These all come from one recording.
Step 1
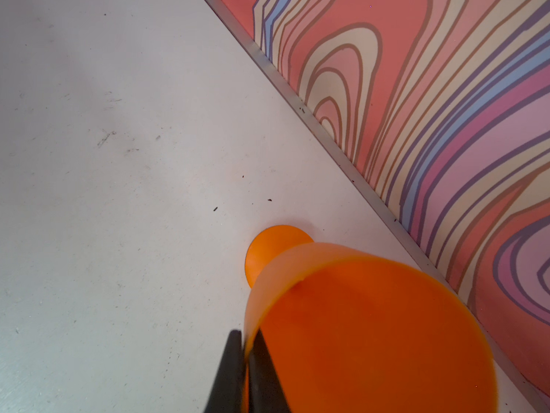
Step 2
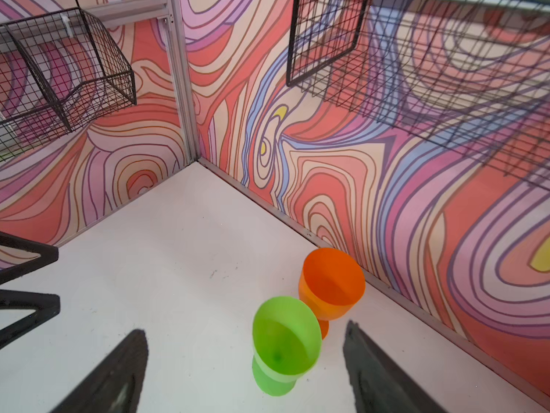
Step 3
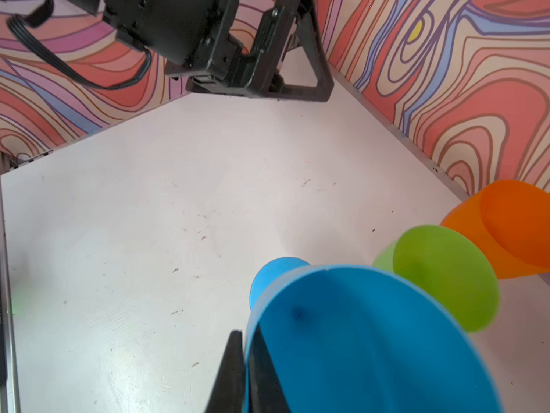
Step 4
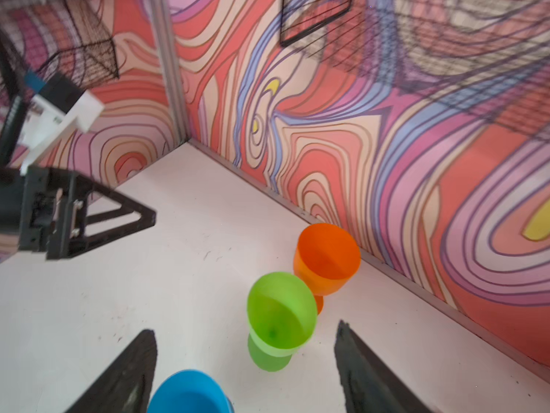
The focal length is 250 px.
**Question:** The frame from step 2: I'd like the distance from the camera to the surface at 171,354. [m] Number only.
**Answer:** 0.410

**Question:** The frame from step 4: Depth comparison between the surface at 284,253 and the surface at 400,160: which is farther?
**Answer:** surface at 284,253

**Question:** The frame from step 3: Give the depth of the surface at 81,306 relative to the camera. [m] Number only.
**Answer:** 0.329

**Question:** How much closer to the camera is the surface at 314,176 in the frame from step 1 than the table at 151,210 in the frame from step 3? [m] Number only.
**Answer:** 0.085

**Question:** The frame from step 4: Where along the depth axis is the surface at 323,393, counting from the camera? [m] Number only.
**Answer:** 0.392

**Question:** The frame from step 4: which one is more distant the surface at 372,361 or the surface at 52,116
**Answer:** surface at 52,116

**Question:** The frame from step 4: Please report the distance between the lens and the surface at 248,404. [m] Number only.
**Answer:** 0.369

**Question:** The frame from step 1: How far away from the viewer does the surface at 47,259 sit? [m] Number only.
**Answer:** 0.191

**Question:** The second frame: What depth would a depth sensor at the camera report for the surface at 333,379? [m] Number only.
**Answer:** 0.424

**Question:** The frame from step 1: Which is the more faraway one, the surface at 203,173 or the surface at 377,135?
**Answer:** surface at 377,135

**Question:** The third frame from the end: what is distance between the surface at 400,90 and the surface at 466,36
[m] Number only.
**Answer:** 0.081

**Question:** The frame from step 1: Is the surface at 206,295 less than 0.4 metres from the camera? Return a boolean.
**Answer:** True

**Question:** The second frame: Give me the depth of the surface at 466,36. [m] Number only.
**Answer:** 0.313

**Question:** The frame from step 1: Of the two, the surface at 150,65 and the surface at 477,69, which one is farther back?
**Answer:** surface at 150,65

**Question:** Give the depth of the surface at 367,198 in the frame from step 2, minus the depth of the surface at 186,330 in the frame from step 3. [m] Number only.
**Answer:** 0.169

